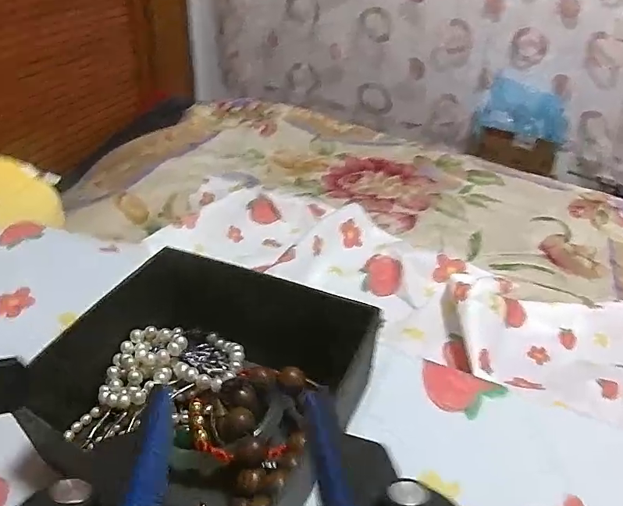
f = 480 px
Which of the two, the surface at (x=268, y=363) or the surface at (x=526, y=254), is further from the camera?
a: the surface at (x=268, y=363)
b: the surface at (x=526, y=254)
b
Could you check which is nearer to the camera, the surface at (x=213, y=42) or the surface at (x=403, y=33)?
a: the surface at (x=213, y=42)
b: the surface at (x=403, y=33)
b
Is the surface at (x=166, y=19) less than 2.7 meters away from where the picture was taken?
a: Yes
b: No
a
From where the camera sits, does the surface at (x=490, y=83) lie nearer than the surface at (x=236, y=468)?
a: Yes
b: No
b
